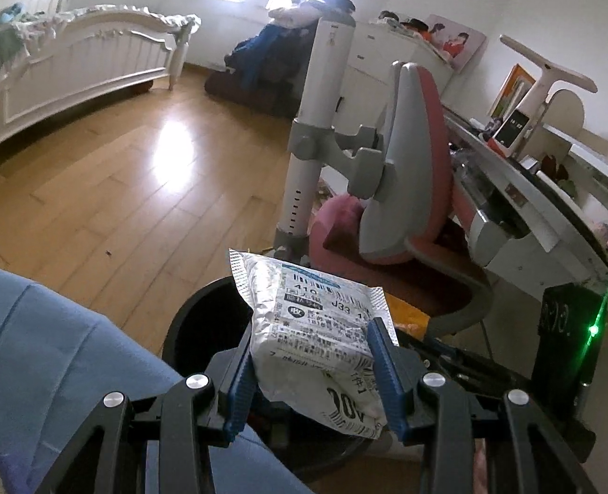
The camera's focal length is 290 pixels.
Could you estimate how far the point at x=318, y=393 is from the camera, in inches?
4.1 in.
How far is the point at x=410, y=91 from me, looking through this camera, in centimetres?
41.4 cm.
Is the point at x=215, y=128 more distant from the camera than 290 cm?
No.
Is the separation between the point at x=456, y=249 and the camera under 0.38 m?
No.
